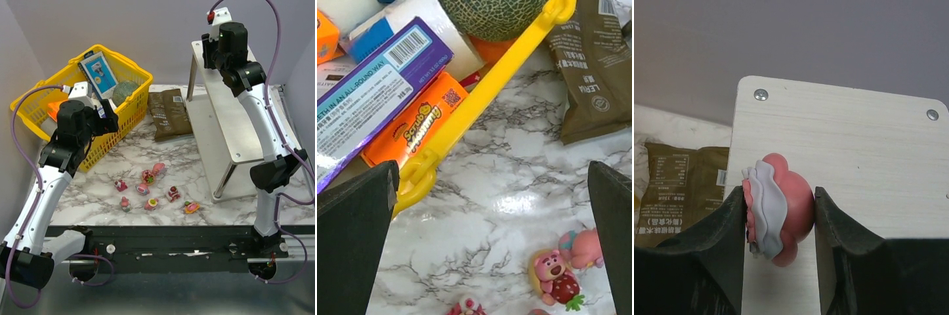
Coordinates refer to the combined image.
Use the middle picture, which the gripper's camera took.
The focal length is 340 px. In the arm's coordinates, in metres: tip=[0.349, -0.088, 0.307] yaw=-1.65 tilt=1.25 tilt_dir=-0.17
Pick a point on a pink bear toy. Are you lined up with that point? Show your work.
Pink bear toy: at (555, 278)
Where the gripper would land if lowered straight down: (441, 226)
Gap right in the image ≈ 0.132 m
Gap up in the image ≈ -0.060 m
Image right, in the arm's axes = (cos(yaw), sin(yaw)) = (cos(-1.65), sin(-1.65)) = (-0.079, -0.997)
Image up, in the arm's axes = (-sin(yaw), cos(yaw)) = (0.997, -0.079)
Move = gap right × image right + gap up × image up = 0.132 × (-0.079, -0.997) + (-0.060) × (0.997, -0.079) = (-0.070, -0.127) m
Goal = tip + move = (0.349, -0.088) + (-0.070, -0.127) = (0.279, -0.215) m
Length of the move = √((-0.070)² + (-0.127)²) = 0.145 m
Lined up (within 0.02 m)? 0.145 ≥ 0.02, so no
